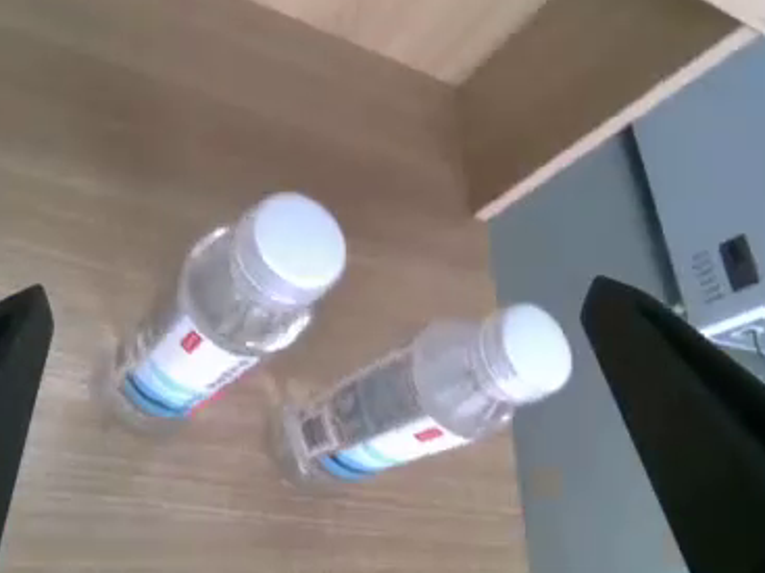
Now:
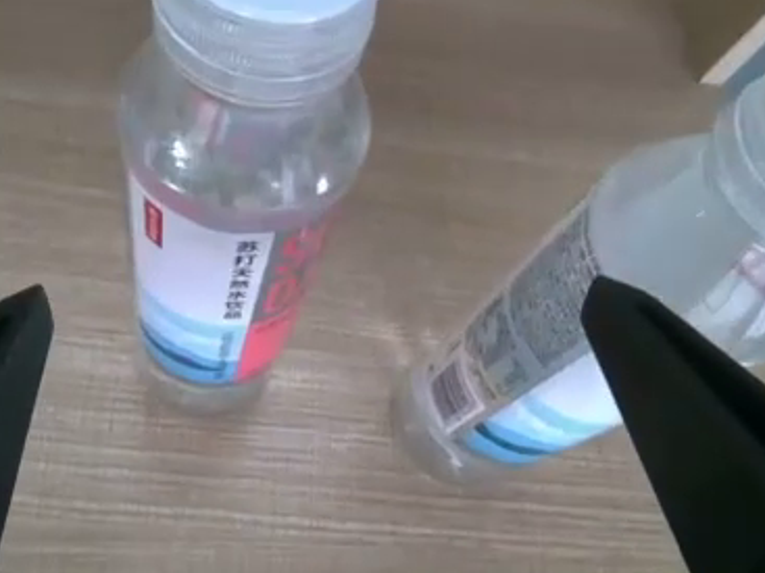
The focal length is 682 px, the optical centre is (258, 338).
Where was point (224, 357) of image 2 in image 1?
[187, 405]
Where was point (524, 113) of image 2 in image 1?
[364, 223]
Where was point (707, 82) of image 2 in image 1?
[478, 217]
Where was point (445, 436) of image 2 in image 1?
[305, 457]
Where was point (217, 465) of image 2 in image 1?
[147, 468]
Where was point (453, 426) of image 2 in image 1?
[314, 452]
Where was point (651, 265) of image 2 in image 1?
[438, 389]
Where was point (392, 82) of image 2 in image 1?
[278, 186]
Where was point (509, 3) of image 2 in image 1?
[362, 133]
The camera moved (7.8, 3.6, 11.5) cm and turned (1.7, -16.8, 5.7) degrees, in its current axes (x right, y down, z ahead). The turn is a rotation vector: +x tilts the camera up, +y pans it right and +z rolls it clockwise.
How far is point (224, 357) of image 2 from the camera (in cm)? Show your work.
Same point in image 1: (187, 405)
Lens distortion: small
With the camera's turn undone = (187, 405) rotated by (-1.7, 16.8, -5.7) degrees = (397, 423)
Parallax in x = 397 − 224 = 173 px
Pixels from centre = 397 − 258 = 139 px
Depth = (focal length × move right − pixels from centre × move ahead) ÷ parallax = (682 × 7.8 − 139 × 11.5) ÷ 173 = (5319.6 − 1598.5) ÷ 173 = 3721.1 ÷ 173 = 21.5 cm
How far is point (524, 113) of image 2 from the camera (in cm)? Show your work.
Same point in image 1: (364, 223)
Lens distortion: small
With the camera's turn undone = (364, 223) rotated by (-1.7, 16.8, -5.7) degrees = (571, 213)
Parallax in y = 213 − 113 = 100 px
Pixels from centre = 213 − 338 = -125 px
Depth = (focal length × move down − pixels from centre × move ahead) ÷ parallax = (682 × 3.6 − (-125) × 11.5) ÷ 100 = (2455.2 − (-1437.5)) ÷ 100 = 3892.7 ÷ 100 = 38.9 cm
